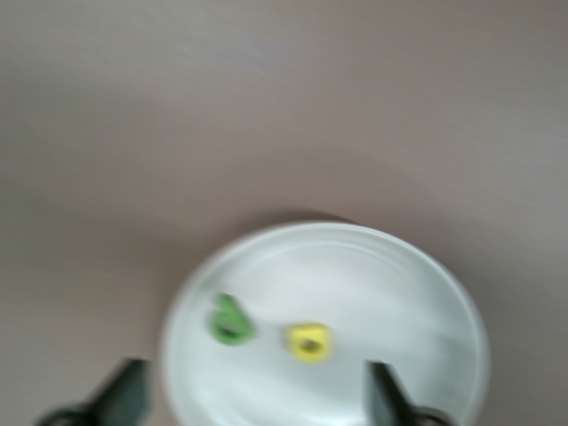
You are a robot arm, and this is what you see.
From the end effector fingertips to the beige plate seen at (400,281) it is 11.0 centimetres.
